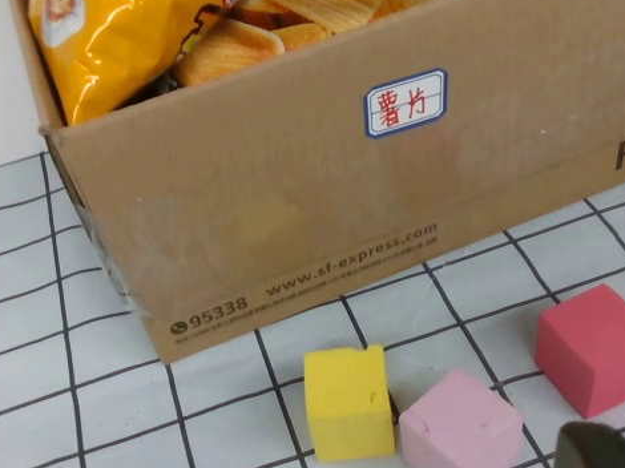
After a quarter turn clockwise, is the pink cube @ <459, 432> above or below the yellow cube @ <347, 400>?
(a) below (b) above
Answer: a
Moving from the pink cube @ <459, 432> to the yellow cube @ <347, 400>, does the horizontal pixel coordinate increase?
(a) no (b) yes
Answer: a
